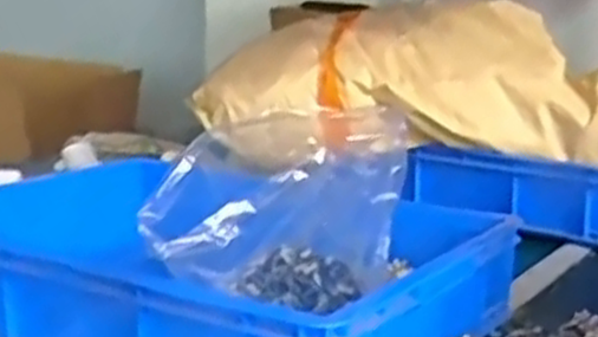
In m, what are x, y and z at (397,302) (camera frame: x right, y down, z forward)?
(0.088, 0.119, 0.810)

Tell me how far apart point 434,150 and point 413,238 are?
0.396 m

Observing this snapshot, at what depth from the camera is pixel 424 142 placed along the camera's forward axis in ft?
4.814

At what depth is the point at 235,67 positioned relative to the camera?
4.560ft

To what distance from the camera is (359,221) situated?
0.893 metres

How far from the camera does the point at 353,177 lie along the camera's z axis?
858mm

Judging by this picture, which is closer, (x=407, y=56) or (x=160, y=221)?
(x=160, y=221)

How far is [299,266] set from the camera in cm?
100.8

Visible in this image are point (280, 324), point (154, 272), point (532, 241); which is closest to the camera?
point (280, 324)

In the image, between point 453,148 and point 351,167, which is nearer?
point 351,167

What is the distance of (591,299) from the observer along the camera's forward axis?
1146 mm

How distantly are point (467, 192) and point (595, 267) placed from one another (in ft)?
0.997

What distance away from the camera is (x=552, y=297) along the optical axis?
1.180 meters

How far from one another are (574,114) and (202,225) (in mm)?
795

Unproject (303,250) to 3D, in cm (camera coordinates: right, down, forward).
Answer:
(0.5, 9.0, 101.2)

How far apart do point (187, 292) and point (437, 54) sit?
79.2 centimetres

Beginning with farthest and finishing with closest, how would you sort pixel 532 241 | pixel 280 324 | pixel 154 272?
pixel 532 241 > pixel 154 272 > pixel 280 324

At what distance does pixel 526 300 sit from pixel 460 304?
1.042ft

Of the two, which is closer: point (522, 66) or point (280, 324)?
point (280, 324)

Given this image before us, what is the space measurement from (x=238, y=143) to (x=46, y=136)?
4.334ft

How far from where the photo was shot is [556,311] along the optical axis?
1.167m

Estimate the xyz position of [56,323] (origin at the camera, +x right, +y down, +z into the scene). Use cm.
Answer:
(-23.4, 15.0, 90.0)

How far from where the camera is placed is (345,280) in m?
0.978
